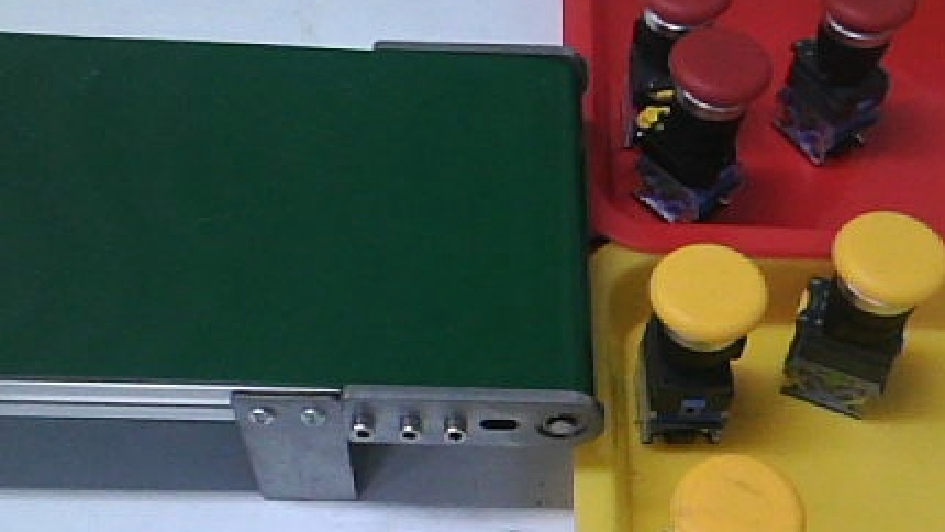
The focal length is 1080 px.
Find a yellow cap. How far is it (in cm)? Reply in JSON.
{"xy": [739, 515], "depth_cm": 30.3}
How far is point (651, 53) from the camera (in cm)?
43.8
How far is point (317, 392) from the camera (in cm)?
32.6
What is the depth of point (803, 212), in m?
0.458
